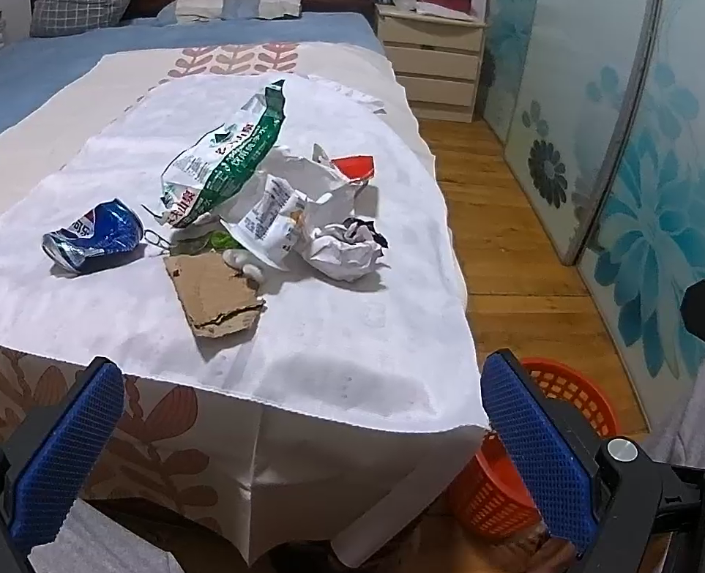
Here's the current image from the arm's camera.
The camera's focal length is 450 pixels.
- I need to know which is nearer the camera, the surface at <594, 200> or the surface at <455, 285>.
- The surface at <455, 285>.
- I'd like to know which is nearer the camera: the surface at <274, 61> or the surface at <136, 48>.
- The surface at <274, 61>.
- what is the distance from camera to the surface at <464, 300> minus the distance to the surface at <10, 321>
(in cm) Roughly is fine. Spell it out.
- Thirteen centimetres.
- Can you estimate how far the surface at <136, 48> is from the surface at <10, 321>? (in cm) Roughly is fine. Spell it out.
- One hundred twenty-five centimetres.
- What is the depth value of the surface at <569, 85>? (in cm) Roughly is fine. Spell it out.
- One hundred twenty-three centimetres.
